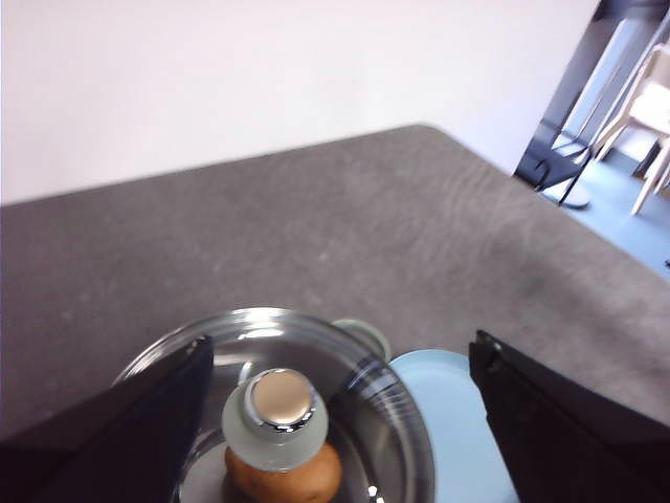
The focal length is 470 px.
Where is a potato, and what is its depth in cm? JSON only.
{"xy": [312, 482], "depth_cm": 34.1}
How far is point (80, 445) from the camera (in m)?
0.08
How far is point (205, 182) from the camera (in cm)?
79.1
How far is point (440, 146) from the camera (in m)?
1.10
